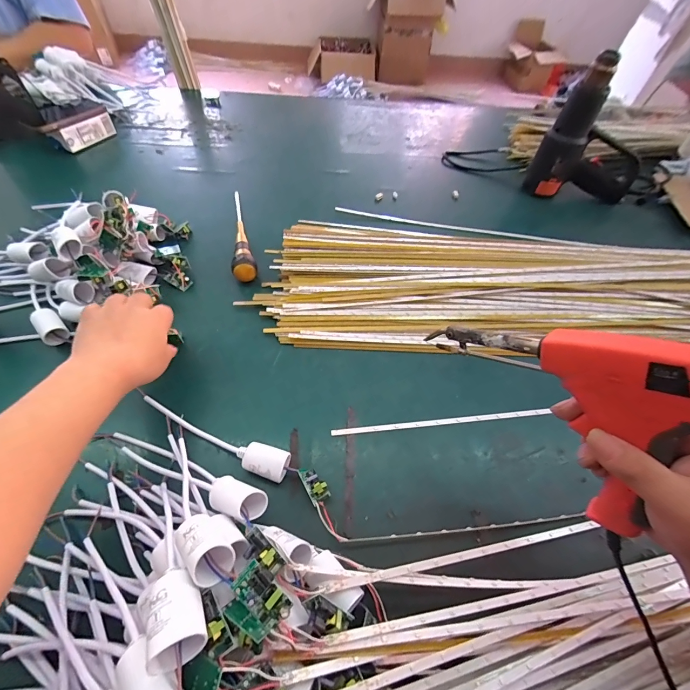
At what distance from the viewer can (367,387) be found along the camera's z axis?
1.402 ft

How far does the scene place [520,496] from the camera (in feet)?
1.178

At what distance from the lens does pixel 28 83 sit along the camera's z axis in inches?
29.21

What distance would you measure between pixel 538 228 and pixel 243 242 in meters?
0.586

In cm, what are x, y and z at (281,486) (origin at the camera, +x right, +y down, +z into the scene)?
(-6.6, 14.7, 35.5)

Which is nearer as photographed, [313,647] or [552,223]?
[313,647]

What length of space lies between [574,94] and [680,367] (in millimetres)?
625

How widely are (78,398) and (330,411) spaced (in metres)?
0.238

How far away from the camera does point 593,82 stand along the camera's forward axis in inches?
21.71

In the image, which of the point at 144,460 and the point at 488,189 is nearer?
the point at 144,460

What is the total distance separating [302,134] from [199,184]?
32.4 cm

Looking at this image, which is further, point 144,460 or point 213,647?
point 144,460

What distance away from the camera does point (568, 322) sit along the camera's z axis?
1.590 feet

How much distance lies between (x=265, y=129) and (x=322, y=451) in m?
0.843

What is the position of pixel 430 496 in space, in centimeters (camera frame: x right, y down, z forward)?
(8.9, 15.9, 35.9)

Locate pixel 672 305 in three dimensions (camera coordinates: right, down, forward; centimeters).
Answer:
(46.5, -5.6, 48.6)

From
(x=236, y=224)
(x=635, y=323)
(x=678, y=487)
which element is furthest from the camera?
(x=236, y=224)

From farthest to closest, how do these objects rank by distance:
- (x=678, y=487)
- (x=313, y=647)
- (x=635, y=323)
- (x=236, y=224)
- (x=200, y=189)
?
(x=200, y=189) → (x=236, y=224) → (x=635, y=323) → (x=313, y=647) → (x=678, y=487)

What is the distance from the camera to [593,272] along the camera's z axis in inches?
19.66

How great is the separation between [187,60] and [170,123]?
0.242 m

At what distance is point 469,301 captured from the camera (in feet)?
1.603

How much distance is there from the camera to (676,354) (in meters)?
0.188

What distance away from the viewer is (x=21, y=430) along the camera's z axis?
23.2 centimetres
